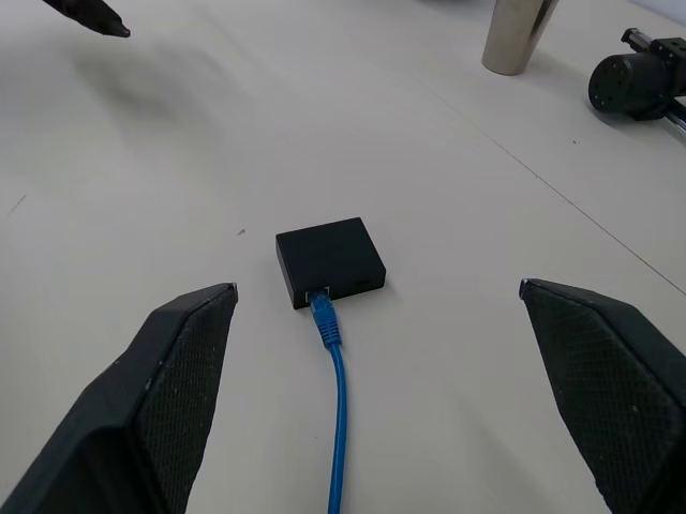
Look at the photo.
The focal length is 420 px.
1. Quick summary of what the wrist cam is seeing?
A black box with a blue cable plugged into it sits on a pale surface between two dark gripper fingers, with a metallic cylinder and some black hardware near the top right.
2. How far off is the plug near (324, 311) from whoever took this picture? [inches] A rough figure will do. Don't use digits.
Nine inches.
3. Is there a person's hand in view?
No, there's no hand in view.
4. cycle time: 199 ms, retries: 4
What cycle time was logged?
199 ms
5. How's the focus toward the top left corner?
A bit soft, still readable
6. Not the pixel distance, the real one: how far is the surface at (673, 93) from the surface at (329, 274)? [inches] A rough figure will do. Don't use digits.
Fourteen inches.
